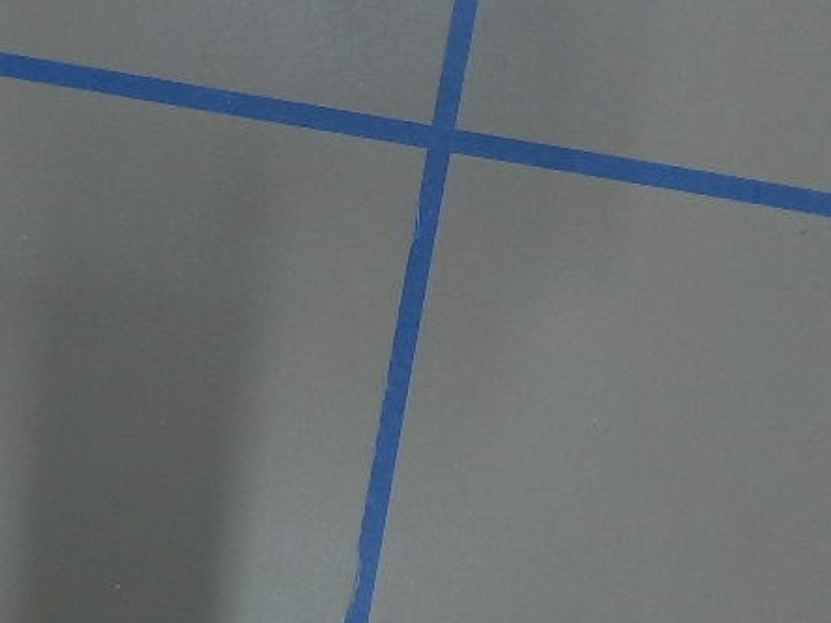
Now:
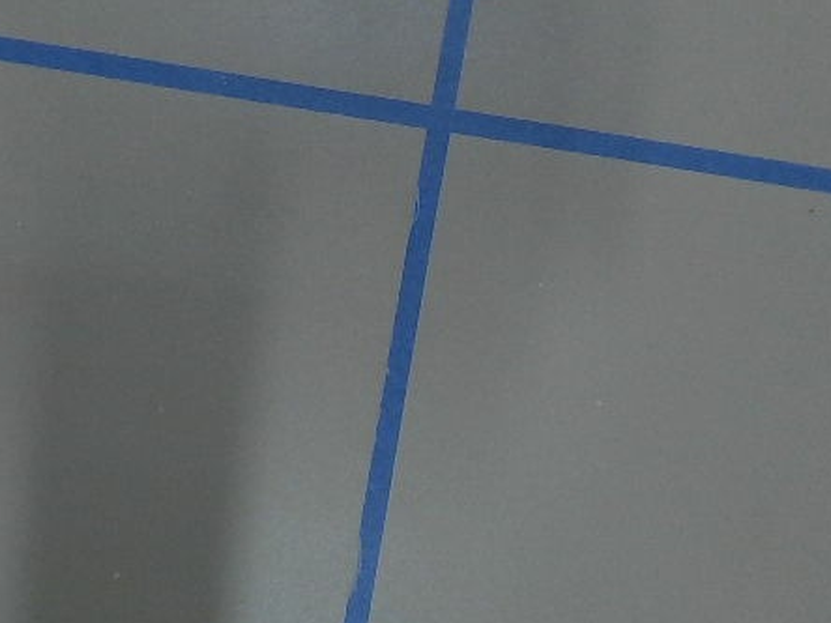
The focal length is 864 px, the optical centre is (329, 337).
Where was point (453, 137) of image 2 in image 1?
[454, 157]
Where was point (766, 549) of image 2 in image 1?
[758, 564]
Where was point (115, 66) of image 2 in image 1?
[120, 83]
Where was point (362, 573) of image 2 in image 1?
[360, 586]
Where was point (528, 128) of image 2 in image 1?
[527, 148]
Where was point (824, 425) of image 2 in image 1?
[815, 443]
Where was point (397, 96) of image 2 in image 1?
[398, 116]
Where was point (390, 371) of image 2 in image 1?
[389, 387]
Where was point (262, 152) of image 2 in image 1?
[265, 170]
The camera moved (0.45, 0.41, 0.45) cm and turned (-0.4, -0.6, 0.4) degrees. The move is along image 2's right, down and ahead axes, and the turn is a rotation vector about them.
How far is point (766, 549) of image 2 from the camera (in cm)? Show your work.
In image 1: (758, 564)
Lens distortion: small
Without the rotation = (758, 564) rotated by (0.4, 0.6, -0.4) degrees = (770, 556)
Shift in y = 556 - 549 = 7 px, too small to triangulate
Estimated depth ≈ 37.4 cm
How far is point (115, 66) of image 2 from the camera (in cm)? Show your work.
In image 1: (120, 83)
Lens distortion: small
Without the rotation = (120, 83) rotated by (0.4, 0.6, -0.4) degrees = (127, 79)
Shift in y = 79 - 66 = 13 px
Pixels from centre = 79 - 337 = -258 px
Depth = (focal length · move down - pixels from centre · move ahead) / shift = (864 · 0.41 - (-258) · 0.45) / 13 = (354.24 - (-116.1)) / 13 = 470.34 / 13 = 36.2 cm
